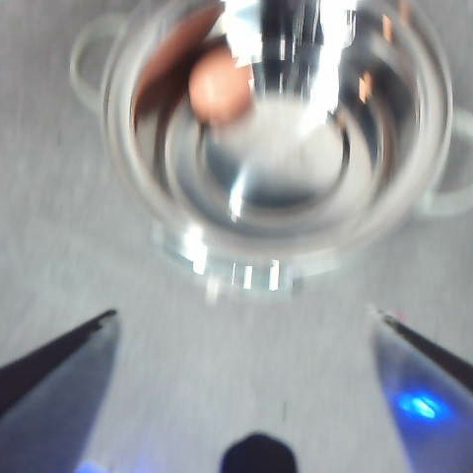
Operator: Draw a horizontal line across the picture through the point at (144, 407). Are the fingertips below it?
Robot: No.
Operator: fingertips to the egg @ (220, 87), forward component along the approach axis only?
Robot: 26.9 cm.
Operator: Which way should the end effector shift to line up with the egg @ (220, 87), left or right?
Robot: Left.
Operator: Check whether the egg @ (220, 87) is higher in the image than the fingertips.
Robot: Yes.
